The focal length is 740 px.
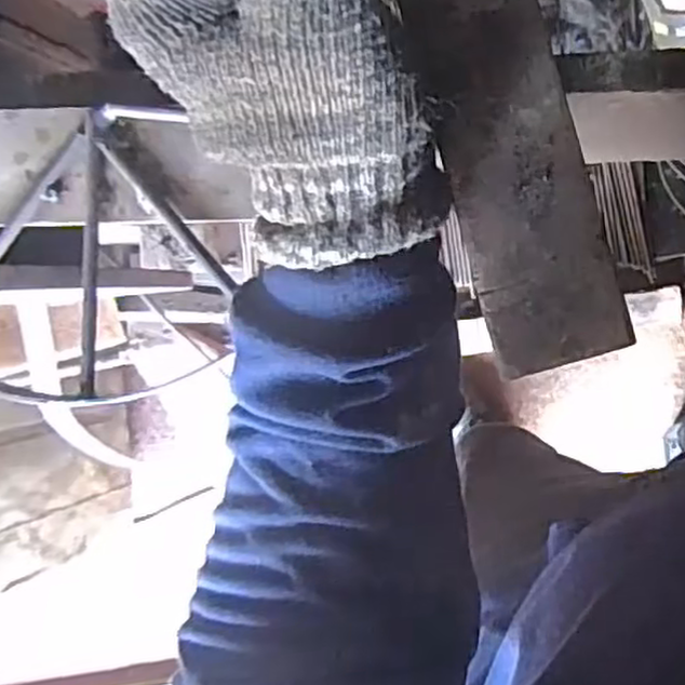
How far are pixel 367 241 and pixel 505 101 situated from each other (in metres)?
0.074

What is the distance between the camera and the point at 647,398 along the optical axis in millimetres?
1182

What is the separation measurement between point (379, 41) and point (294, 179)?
5.2cm

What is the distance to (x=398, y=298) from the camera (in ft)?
0.810

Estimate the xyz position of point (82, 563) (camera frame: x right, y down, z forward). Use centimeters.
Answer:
(-44.7, 38.8, 159.4)

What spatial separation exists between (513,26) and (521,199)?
0.203 ft

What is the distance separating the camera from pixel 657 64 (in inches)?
10.69

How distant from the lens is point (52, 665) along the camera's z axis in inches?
63.30

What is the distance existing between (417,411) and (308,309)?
0.185 ft

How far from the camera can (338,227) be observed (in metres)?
0.228

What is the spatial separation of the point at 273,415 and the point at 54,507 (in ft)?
3.361

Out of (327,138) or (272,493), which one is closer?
(327,138)

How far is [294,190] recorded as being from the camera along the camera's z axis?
0.741 feet

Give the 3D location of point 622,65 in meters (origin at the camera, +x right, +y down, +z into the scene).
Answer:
(0.115, -0.115, 0.278)

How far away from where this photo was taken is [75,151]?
1.096 feet

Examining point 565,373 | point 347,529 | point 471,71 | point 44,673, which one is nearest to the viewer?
point 471,71

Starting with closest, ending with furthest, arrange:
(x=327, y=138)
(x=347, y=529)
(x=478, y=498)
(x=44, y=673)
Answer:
1. (x=327, y=138)
2. (x=347, y=529)
3. (x=478, y=498)
4. (x=44, y=673)

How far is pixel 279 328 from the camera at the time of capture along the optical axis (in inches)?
10.07

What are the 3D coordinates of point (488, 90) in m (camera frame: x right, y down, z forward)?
(0.052, -0.090, 0.248)

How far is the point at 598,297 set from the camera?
0.801 ft

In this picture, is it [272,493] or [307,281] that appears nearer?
[307,281]

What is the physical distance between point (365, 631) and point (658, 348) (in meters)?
1.005

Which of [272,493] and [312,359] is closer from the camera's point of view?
[312,359]
